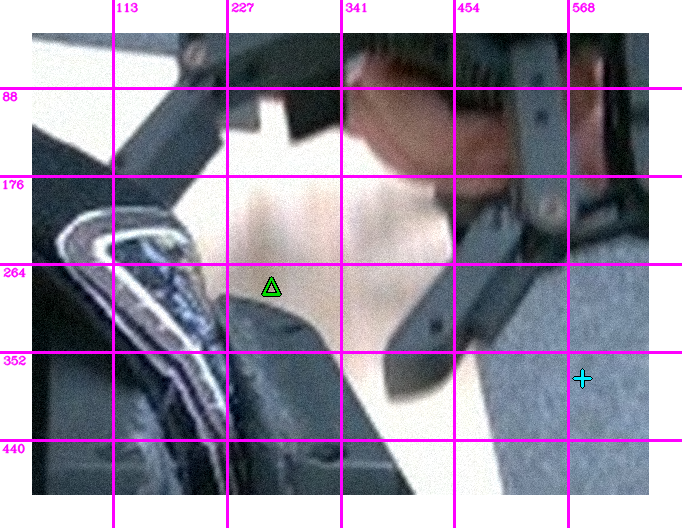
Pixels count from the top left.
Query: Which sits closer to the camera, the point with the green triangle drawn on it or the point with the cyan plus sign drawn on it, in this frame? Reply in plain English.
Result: Of the point with the green triangle drawn on it and the point with the cyan plus sign drawn on it, the lower depth value goes to the point with the green triangle drawn on it.
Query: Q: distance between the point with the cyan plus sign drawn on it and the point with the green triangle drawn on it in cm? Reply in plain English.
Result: The point with the green triangle drawn on it lies at a distance from the point with the cyan plus sign drawn on it of about 95.7 cm.
